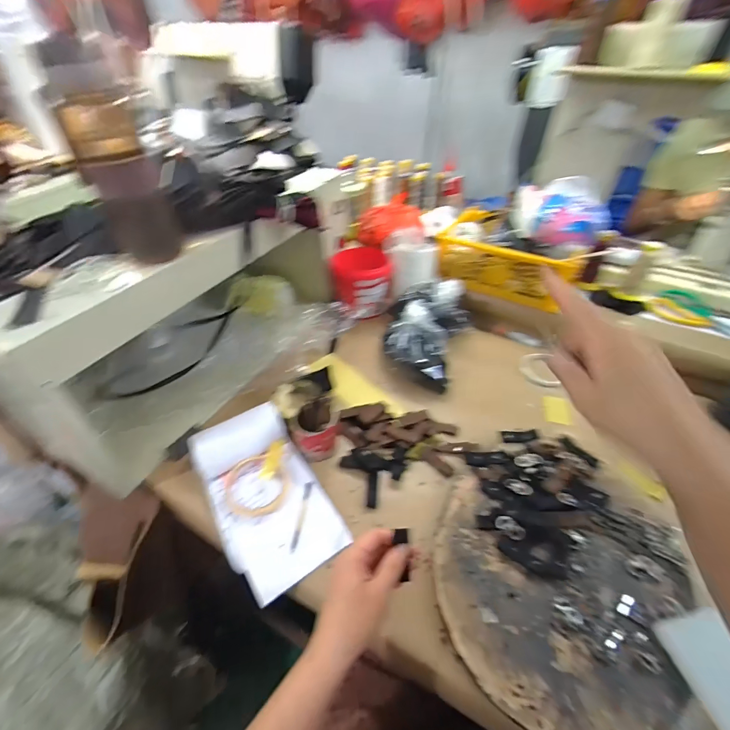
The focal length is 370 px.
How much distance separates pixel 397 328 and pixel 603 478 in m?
0.410

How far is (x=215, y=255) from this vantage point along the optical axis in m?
0.562

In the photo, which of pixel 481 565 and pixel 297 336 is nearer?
pixel 481 565

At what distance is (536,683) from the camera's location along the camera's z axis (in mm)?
377

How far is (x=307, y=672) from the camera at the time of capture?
0.327 m

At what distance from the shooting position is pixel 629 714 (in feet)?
1.189

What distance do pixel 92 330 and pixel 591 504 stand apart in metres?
0.683

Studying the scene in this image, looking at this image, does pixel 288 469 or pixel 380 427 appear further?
pixel 380 427

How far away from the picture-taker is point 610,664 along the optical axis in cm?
38.7

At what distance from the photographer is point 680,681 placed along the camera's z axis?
1.245 ft

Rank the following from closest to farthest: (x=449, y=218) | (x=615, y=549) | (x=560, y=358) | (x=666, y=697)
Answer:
(x=560, y=358) < (x=666, y=697) < (x=615, y=549) < (x=449, y=218)

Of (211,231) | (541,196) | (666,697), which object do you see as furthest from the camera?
(541,196)

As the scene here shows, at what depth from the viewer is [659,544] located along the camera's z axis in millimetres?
462

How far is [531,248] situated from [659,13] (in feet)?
1.535

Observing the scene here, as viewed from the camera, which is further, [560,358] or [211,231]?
[211,231]

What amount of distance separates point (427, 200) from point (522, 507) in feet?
3.329

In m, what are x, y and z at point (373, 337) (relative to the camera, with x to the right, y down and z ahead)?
(0.019, -0.059, 0.809)

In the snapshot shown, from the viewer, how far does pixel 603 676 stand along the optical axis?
1.253ft

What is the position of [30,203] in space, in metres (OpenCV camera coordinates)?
(-0.713, -0.345, 0.789)

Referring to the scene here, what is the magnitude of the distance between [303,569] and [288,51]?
54.32 inches

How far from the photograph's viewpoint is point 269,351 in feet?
2.460

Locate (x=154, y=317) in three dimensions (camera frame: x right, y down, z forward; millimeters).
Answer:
(-287, -65, 504)

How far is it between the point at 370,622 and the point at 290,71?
142.2 cm
